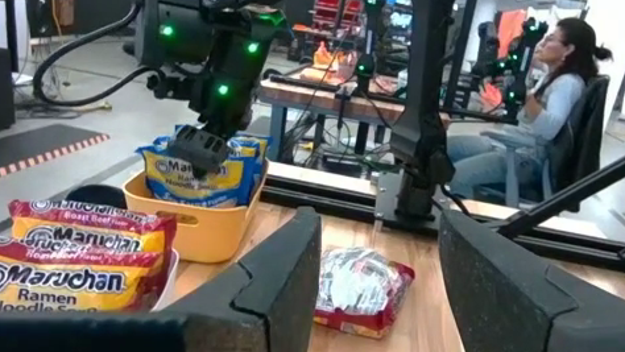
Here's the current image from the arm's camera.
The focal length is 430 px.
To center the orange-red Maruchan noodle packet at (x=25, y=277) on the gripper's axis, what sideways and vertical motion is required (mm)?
It's 240 mm left and 129 mm down in the gripper's frame.
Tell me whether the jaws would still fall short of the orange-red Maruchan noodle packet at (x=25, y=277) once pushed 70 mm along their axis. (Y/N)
Y
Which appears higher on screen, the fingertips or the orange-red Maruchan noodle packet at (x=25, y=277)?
In the image, the fingertips appear higher than the orange-red Maruchan noodle packet at (x=25, y=277).
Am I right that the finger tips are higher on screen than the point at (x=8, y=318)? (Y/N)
Y.
